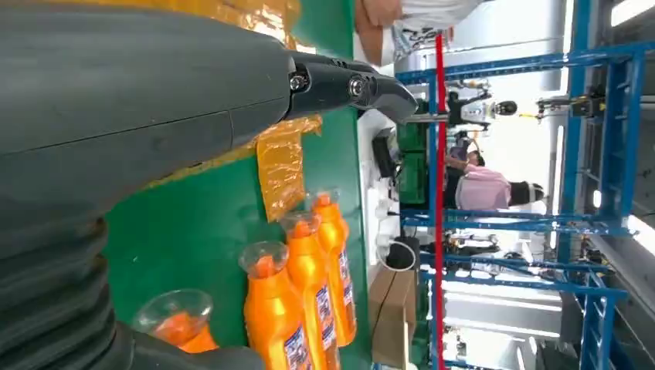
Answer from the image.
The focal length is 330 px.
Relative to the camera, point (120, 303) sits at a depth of 28.3 centimeters.
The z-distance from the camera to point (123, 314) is 28.6 centimeters.
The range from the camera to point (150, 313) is 29.6 centimeters.
